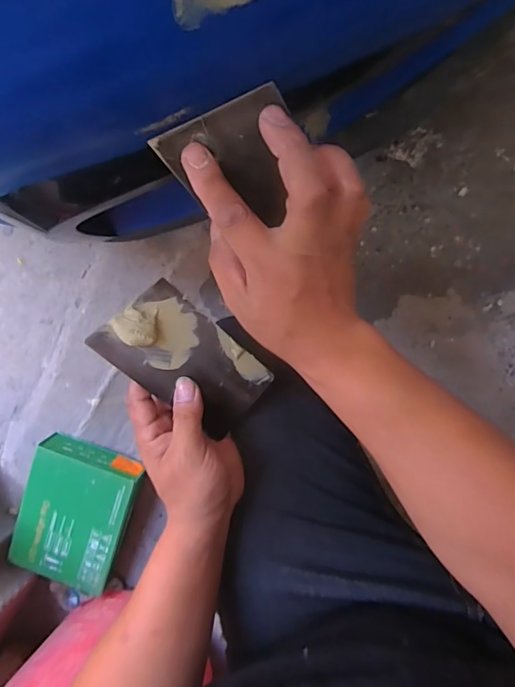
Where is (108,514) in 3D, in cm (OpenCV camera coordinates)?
(-23.5, 27.1, 72.5)

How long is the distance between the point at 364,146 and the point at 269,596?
0.466 metres

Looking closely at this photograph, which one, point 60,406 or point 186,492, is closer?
point 186,492

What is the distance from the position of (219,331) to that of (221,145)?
5.81 inches

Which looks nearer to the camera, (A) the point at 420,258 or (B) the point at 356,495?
(B) the point at 356,495

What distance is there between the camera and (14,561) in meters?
0.757

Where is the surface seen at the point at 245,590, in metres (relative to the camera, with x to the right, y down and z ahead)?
(-0.010, 0.211, 0.397)

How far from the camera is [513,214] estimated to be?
637 mm

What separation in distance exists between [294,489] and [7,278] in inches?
26.97

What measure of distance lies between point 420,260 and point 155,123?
516 mm

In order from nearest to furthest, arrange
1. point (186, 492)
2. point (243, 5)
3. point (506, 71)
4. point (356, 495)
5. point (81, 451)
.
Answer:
1. point (243, 5)
2. point (186, 492)
3. point (356, 495)
4. point (506, 71)
5. point (81, 451)

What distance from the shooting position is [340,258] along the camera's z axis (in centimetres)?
27.6

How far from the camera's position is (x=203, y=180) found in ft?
0.820

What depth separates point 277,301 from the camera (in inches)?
10.67

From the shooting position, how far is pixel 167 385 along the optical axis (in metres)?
0.353

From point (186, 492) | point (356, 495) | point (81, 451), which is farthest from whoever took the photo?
point (81, 451)

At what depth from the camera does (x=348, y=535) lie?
38.8 cm

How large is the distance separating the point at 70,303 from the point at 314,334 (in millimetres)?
614

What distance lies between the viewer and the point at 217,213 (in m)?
0.254

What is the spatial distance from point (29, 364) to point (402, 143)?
0.720 metres

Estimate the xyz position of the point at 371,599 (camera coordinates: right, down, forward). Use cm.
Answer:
(9.1, 20.3, 37.2)

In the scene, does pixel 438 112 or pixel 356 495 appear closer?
pixel 356 495

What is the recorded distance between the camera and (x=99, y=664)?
35.6 cm
